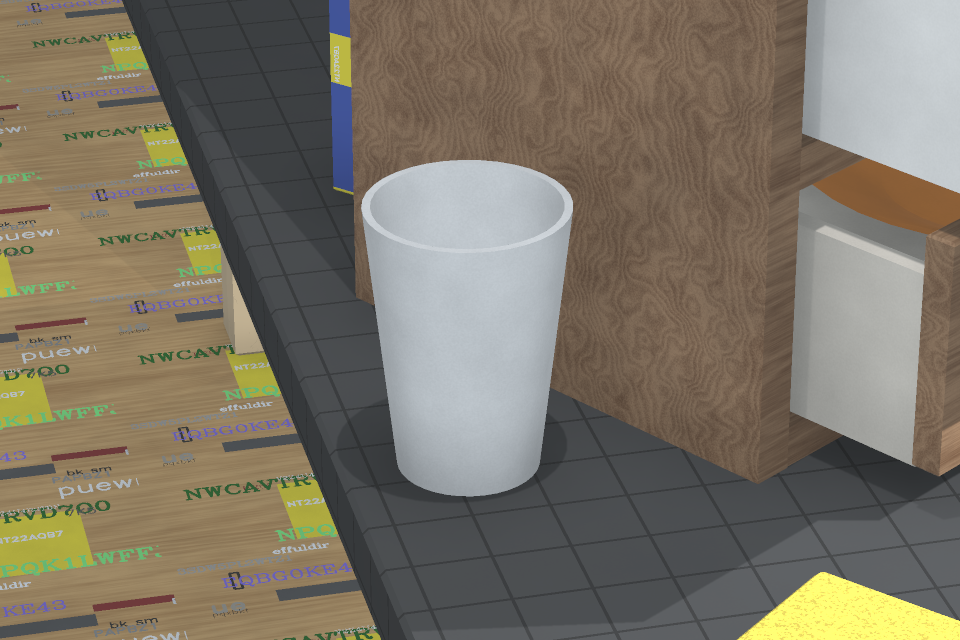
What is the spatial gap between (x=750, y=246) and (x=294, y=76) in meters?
0.405

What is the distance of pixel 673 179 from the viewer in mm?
1232

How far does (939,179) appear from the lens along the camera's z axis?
117.9cm

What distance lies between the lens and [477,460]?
1.239 meters

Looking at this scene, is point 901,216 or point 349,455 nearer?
point 349,455

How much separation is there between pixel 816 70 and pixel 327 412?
0.231 metres

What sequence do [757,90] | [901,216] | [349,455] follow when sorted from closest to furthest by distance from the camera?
[757,90], [349,455], [901,216]

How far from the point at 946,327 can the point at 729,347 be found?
0.083 metres

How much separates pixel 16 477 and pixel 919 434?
1.769 m

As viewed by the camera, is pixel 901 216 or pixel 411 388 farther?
pixel 901 216

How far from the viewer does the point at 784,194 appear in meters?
1.207

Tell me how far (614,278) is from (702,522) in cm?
9.9

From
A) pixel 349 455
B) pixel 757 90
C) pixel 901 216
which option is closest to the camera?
pixel 757 90

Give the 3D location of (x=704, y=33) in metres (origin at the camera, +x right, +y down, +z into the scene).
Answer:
(0.076, -0.097, 1.197)

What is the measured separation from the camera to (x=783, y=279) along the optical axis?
1.223m

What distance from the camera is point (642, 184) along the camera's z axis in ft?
4.081

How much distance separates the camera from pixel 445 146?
4.307 feet

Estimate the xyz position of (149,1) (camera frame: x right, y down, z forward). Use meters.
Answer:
(-0.154, -0.149, 1.648)

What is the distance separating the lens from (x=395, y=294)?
3.975 feet

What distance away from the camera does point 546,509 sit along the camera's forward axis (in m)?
1.239

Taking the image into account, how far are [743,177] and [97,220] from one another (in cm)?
217.1

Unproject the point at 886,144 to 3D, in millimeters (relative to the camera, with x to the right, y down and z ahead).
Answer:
(137, -59, 1190)
